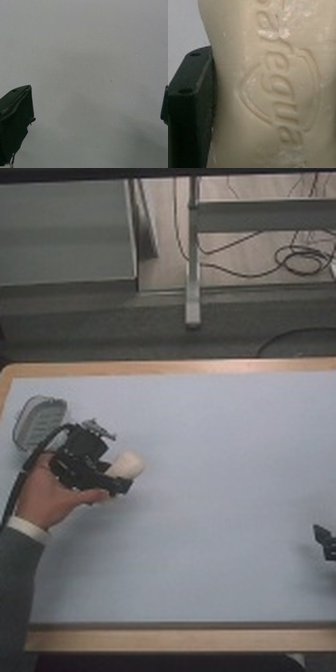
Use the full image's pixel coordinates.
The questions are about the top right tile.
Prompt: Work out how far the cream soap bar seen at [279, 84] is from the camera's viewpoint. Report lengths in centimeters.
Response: 7.8 centimeters

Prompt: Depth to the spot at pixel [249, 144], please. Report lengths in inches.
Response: 3.1 inches

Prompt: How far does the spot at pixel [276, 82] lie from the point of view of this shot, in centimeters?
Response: 7.8 centimeters

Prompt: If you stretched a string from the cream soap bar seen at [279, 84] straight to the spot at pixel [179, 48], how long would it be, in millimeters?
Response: 108 millimeters

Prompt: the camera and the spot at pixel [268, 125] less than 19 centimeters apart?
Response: yes

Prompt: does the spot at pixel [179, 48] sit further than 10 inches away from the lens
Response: no

